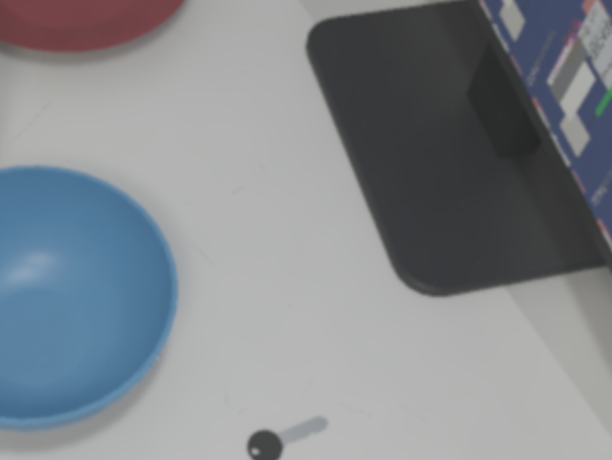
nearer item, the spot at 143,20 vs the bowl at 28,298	The bowl at 28,298.
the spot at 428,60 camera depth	72.4 cm.
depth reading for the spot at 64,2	71.1 cm.
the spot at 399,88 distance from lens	70.6 cm.
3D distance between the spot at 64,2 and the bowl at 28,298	23.0 cm.
